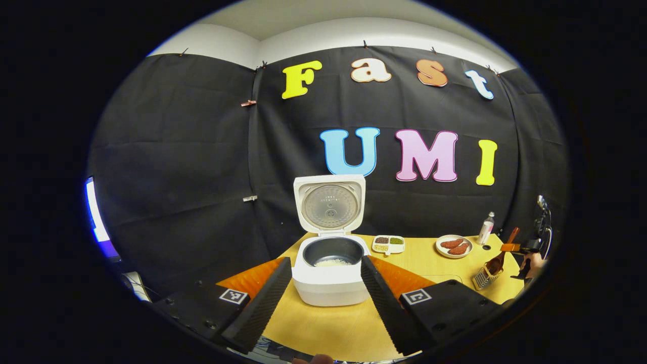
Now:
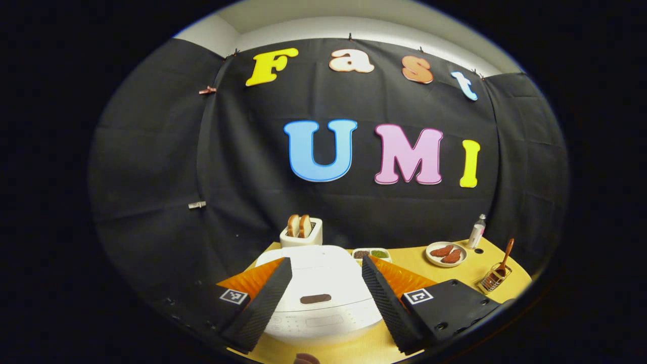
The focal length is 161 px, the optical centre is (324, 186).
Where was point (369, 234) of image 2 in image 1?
[392, 223]
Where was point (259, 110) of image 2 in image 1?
[297, 120]
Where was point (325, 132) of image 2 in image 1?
[353, 138]
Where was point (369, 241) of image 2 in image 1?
[391, 228]
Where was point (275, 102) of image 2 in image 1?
[309, 113]
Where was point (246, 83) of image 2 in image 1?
[282, 96]
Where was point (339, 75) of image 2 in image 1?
[361, 85]
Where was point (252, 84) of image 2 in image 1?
[288, 97]
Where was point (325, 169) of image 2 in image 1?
[355, 168]
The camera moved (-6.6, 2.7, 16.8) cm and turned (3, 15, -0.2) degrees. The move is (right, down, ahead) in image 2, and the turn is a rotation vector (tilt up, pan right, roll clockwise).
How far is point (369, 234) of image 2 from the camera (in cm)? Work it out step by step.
Same point in image 1: (392, 223)
Lens distortion: too large to triangulate
Estimated depth ≈ 74.7 cm
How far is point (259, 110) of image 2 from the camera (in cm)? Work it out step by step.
Same point in image 1: (297, 120)
Lens distortion: too large to triangulate
Estimated depth ≈ 69.5 cm
